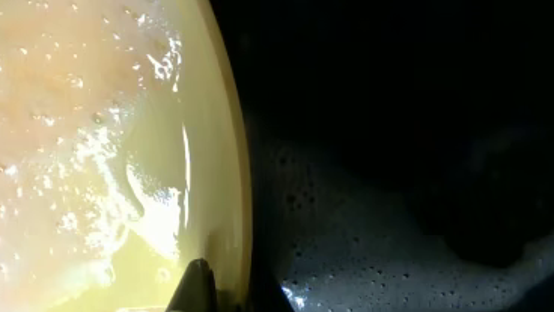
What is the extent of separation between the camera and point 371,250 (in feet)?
0.330

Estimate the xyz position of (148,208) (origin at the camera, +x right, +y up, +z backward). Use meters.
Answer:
(-0.027, -0.011, -0.100)

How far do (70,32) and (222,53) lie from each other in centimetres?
3.2

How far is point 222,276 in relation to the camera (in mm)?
92

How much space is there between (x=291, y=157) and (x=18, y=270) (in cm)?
6.9

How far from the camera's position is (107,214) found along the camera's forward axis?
102 mm

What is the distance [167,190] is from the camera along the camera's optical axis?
0.322 feet

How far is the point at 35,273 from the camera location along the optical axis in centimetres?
10.8

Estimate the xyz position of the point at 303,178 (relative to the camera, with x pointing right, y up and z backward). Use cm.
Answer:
(0.5, -0.4, -9.6)

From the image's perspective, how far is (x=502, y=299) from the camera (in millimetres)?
106

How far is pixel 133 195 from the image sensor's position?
0.328 feet

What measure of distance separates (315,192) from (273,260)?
0.057 ft

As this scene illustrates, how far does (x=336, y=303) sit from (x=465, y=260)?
2.7 cm

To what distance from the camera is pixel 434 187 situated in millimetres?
99
